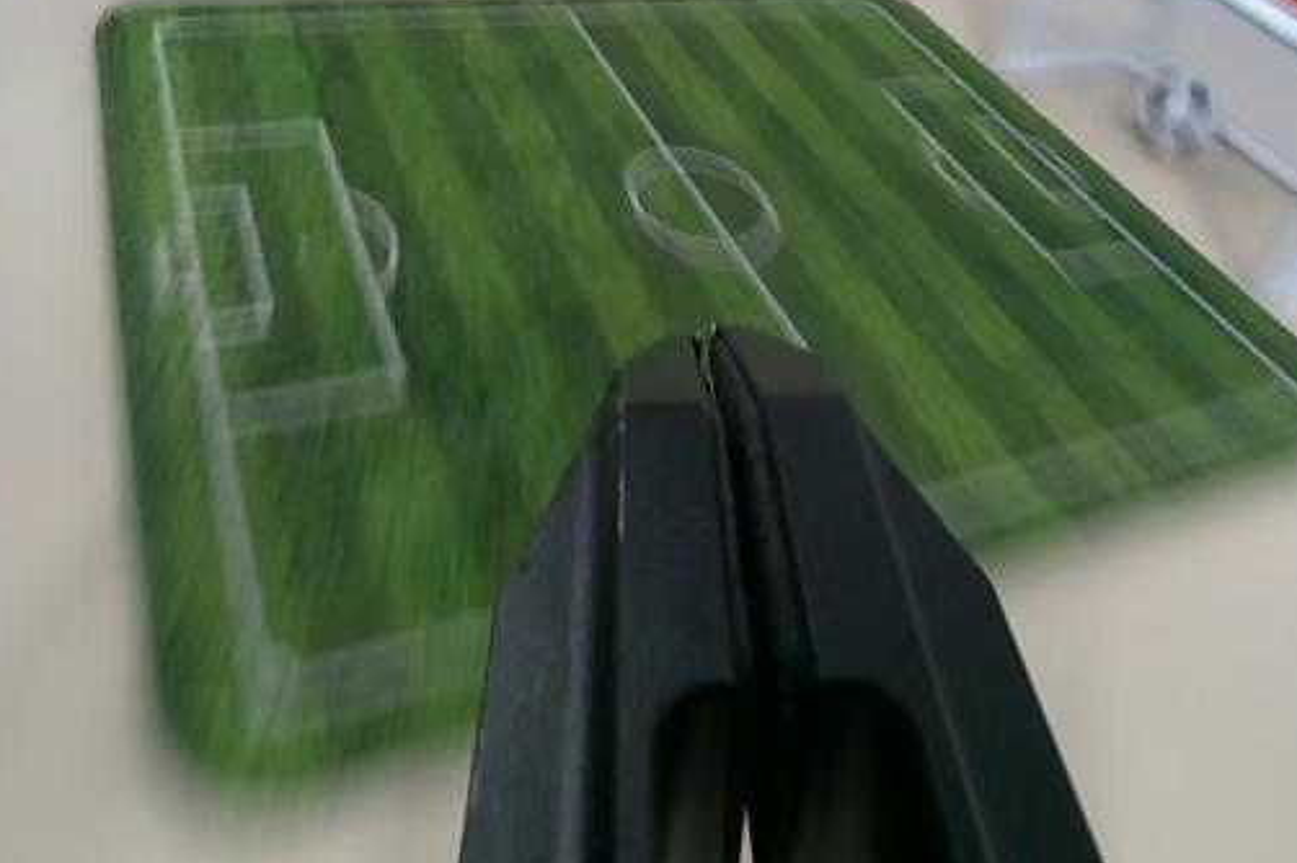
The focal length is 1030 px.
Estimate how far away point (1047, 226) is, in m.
0.243
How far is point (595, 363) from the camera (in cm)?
18.0
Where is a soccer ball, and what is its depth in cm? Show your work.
Location: (1176, 114)
Edges: (1137, 125), (1213, 101)
Size in the image = sqrt((1213 - 1137)**2 + (125 - 101)**2) = 80 px
True size ~ 2.3 cm
Distance from the camera = focal length * true size / size in the image = 1030 * 2.3 / 80 = 29.6 cm
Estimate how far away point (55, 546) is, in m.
0.136
